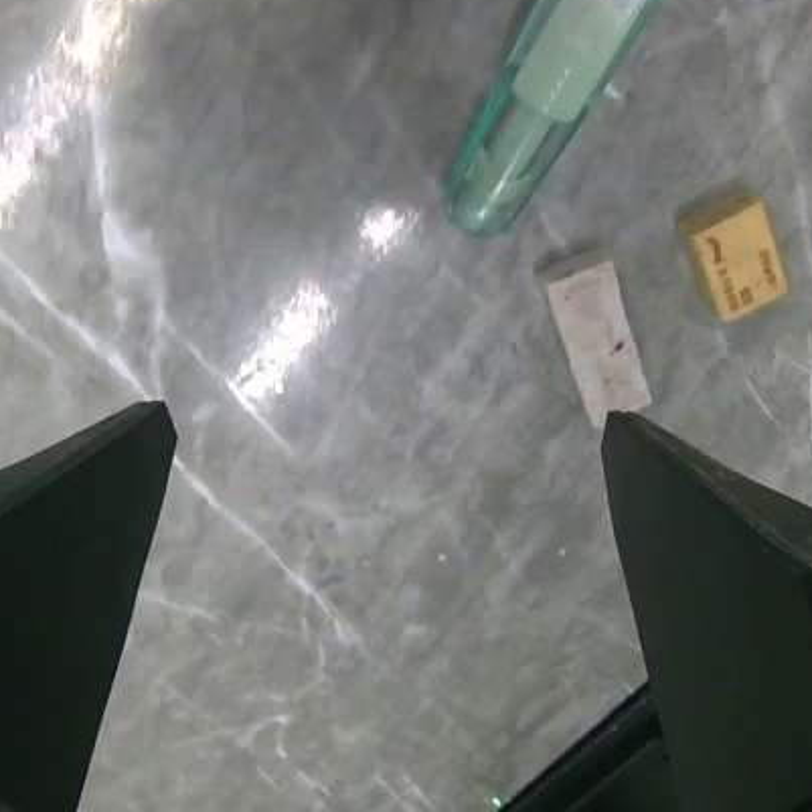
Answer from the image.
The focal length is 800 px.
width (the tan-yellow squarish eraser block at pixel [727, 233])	2.4cm
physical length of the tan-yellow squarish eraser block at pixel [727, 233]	3.5cm
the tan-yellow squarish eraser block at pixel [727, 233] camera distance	22.3cm
